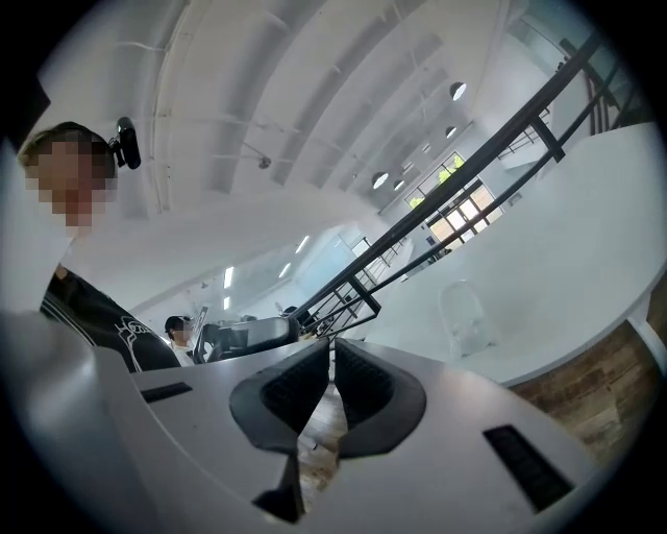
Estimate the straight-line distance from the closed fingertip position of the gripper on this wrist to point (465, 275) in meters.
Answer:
0.515

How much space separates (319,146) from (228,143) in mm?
2306

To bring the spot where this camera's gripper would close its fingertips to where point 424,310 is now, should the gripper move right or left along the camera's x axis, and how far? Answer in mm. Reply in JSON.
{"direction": "right", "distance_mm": 294}

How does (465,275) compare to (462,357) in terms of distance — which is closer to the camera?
(462,357)

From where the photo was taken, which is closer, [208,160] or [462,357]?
[462,357]

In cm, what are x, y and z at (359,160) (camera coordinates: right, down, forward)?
(84.1, -348.5, 468.7)

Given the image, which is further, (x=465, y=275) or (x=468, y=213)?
(x=468, y=213)

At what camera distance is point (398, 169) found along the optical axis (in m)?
5.854

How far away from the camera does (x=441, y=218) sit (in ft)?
21.437

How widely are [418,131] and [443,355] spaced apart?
750.0 cm

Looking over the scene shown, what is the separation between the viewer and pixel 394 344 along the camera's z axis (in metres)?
0.409

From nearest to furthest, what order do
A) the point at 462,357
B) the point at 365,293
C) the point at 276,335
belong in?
the point at 276,335
the point at 462,357
the point at 365,293

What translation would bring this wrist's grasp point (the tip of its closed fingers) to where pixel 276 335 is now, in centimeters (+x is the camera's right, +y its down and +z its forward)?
(-5.6, 2.6, 5.3)

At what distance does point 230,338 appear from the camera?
16.6cm

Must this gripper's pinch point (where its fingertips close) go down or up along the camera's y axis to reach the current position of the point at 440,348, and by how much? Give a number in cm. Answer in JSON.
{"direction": "down", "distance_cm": 12.6}

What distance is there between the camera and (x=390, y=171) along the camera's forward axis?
19.533 feet

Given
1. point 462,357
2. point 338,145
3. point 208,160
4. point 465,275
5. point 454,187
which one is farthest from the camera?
point 338,145

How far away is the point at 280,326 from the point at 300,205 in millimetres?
4407

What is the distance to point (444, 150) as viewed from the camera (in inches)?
192.57

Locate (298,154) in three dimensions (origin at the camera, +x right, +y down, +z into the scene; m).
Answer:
(-0.833, -2.569, 3.227)

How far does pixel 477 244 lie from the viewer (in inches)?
18.66

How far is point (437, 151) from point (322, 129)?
16.866ft

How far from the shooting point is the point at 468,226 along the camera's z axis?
634 millimetres

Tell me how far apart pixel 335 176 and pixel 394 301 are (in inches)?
205.48

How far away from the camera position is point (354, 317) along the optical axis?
3040mm

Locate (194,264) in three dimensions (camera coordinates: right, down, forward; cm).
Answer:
(-219.9, 0.8, 199.9)

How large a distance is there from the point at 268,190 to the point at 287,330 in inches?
163.45
